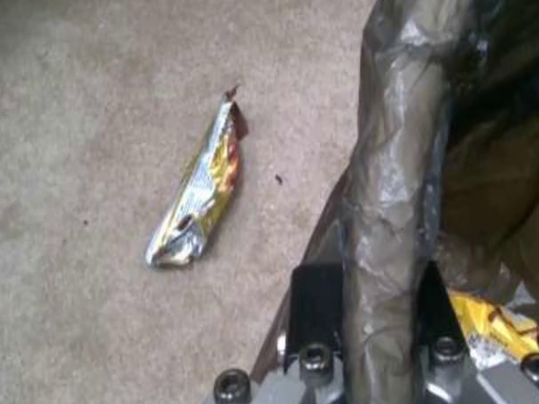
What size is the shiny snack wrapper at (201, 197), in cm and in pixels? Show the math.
Physical size ≈ 18.5 cm
Endpoints: (167, 266), (242, 115)
Size in the image = √((242 − 167)² + (266 − 115)²) = 169 px
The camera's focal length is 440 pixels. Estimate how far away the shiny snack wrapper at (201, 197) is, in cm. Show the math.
Depth = focal length × physical size ÷ size in the image = 440 × 18.5 ÷ 169 = 48.2 cm
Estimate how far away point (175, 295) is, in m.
0.44
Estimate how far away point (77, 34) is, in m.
0.65
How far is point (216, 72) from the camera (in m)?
0.63
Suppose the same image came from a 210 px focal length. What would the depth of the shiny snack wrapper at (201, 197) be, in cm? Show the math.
Depth = focal length × physical size ÷ size in the image = 210 × 18.5 ÷ 169 = 23.0 cm
